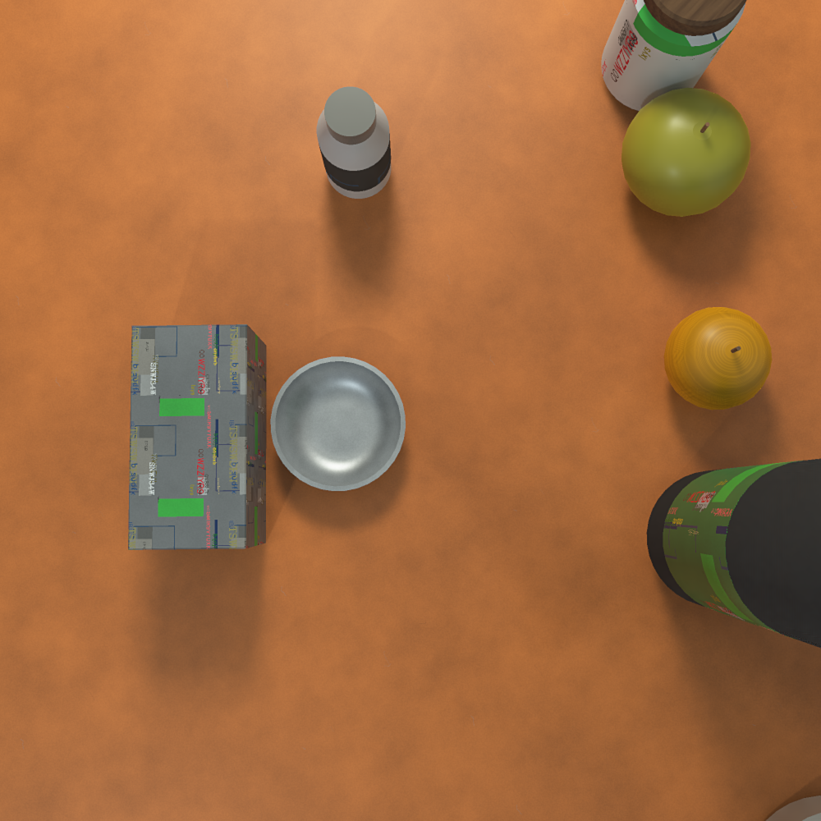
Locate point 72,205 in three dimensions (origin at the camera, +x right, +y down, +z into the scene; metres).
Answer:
(-0.227, -0.138, 0.638)

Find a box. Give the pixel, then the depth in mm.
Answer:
[197, 438], 546 mm

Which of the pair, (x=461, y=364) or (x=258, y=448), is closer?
(x=258, y=448)

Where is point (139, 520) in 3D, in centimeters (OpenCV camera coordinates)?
(-15.4, 6.3, 54.2)

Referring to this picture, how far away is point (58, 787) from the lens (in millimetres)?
602

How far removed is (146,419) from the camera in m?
0.55

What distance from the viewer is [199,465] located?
54.5 centimetres

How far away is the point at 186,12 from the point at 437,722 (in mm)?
504

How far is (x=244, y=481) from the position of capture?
1.785 ft

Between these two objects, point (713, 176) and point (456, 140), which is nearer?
point (713, 176)

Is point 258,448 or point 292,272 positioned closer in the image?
point 258,448

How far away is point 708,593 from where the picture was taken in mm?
516

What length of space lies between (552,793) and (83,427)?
38.4 centimetres

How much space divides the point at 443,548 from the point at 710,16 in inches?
13.85

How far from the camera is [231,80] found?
25.46 inches

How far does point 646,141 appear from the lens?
1.902ft

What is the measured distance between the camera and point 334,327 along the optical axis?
630 mm
